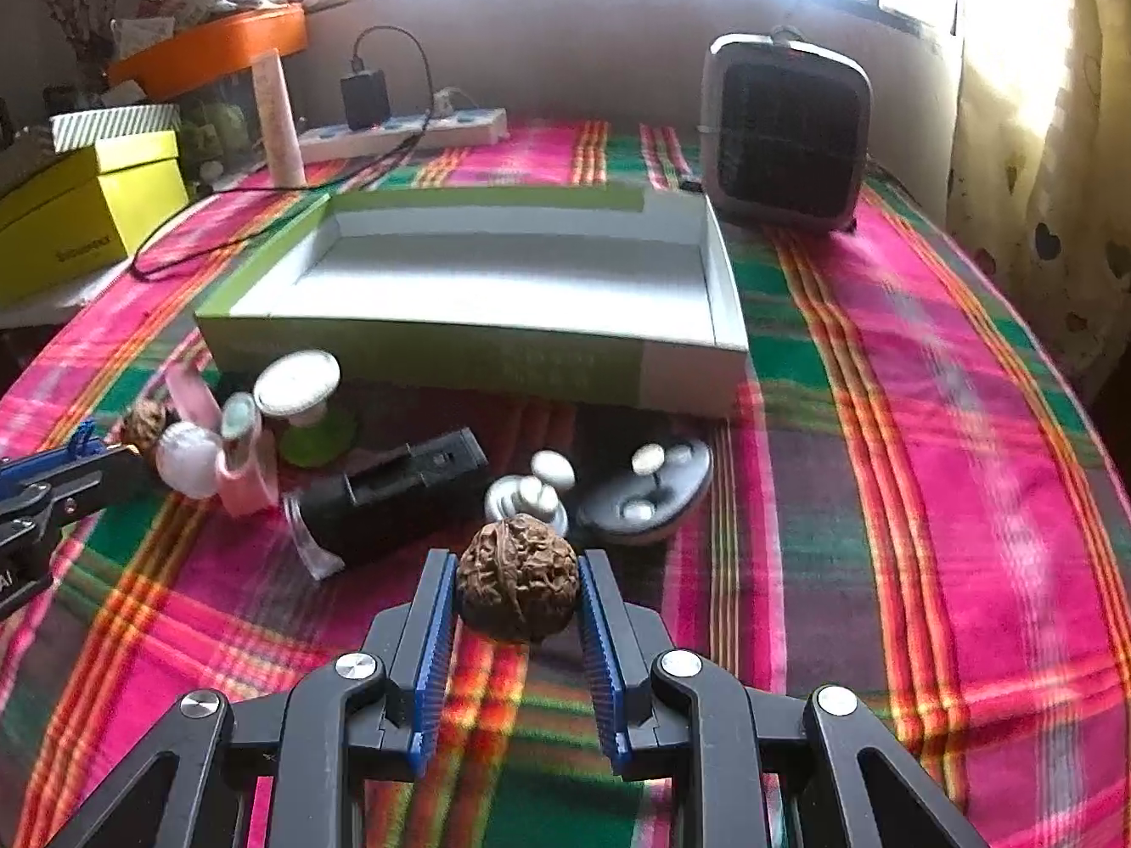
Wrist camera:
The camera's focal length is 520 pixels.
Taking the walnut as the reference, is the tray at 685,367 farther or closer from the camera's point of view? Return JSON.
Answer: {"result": "farther"}
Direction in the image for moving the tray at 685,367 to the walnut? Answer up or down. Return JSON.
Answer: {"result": "down"}
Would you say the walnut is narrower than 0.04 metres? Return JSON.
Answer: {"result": true}
